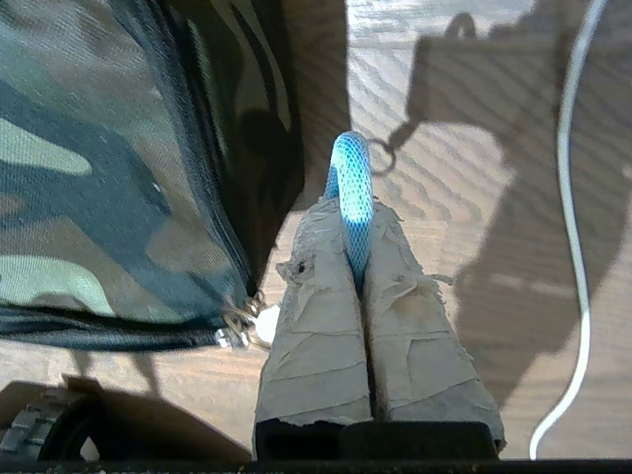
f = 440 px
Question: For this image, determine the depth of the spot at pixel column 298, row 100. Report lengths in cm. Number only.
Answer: 33.0

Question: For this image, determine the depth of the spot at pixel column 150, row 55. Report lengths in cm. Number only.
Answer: 15.8

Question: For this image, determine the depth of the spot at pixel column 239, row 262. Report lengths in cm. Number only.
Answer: 20.9

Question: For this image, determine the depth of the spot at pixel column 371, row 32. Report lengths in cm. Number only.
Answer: 29.6

